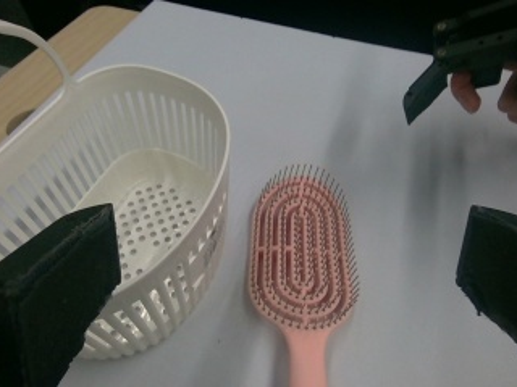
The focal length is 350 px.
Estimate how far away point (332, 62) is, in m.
0.416
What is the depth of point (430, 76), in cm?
24.1
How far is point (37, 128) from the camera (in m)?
0.189
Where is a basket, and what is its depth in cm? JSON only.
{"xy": [121, 142], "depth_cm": 25.9}
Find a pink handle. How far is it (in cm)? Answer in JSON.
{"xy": [306, 341], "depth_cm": 20.4}
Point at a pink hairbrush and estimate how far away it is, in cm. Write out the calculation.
Pixel: (302, 289)
Edge pixels: (249, 276), (356, 276)
Span in the image = 356 - 249 = 107 px
Actual span ≈ 7.6 cm
Depth = focal length * actual span / span in the image = 350 * 7.6 / 107 = 24.9 cm
